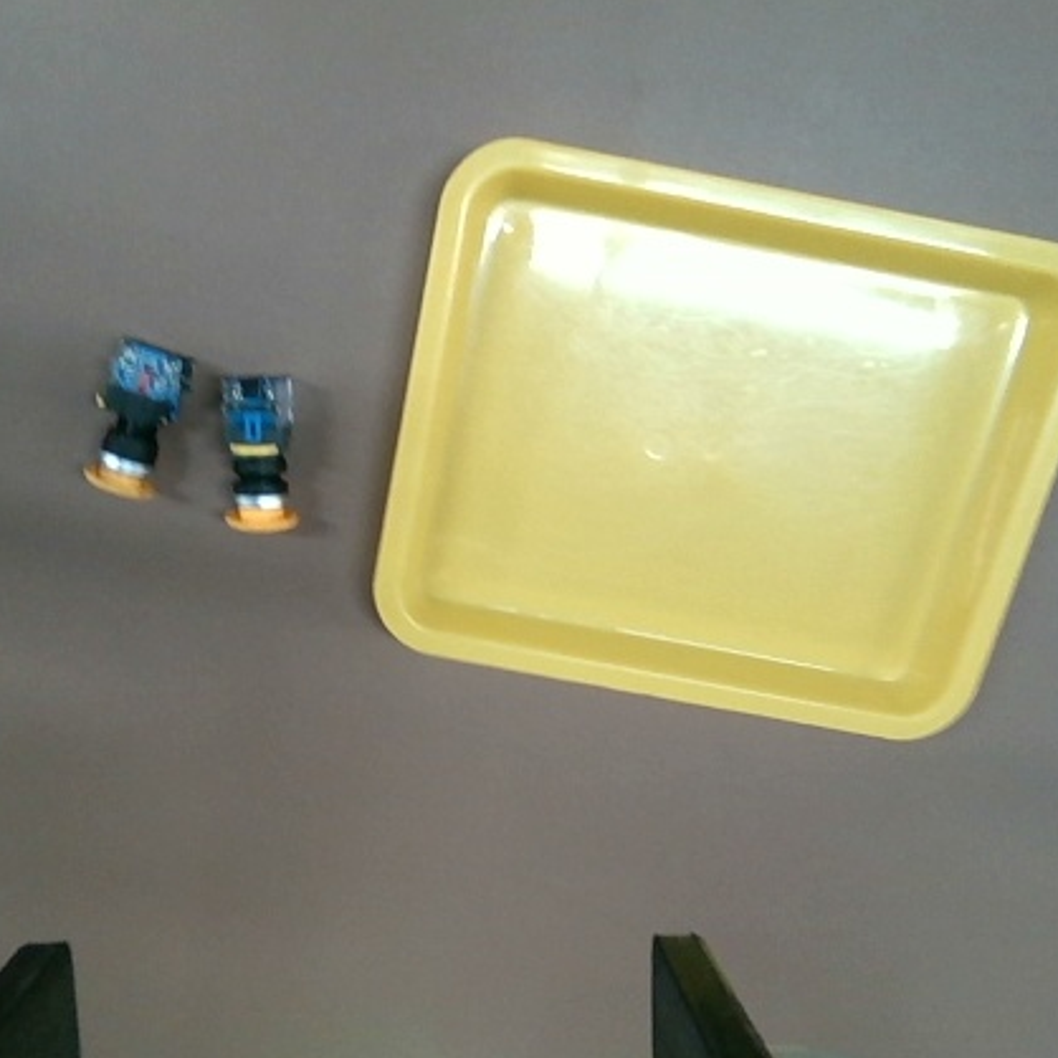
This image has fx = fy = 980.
<question>The yellow tray near (735,434) — how wide is it in reality?</question>
<answer>33.0 centimeters.</answer>
<question>Camera distance of the yellow tray near (735,434)?</question>
<answer>52.2 centimeters.</answer>
